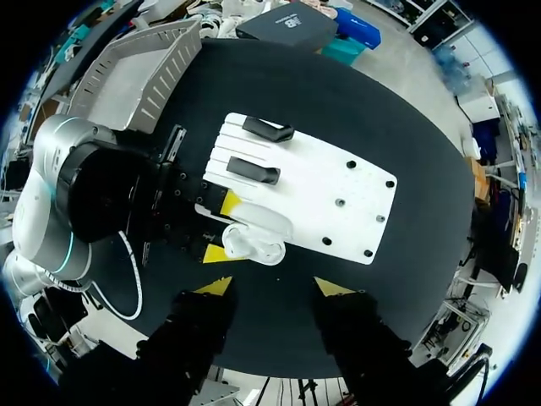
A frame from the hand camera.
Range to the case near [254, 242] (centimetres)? approx. 13.1 centimetres
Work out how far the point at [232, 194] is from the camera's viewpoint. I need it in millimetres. approx. 132 millimetres
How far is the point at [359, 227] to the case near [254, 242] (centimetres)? approx. 19.4 centimetres
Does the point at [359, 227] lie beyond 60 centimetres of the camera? no
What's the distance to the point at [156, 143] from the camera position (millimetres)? approx. 241 millimetres
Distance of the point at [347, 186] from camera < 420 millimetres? yes
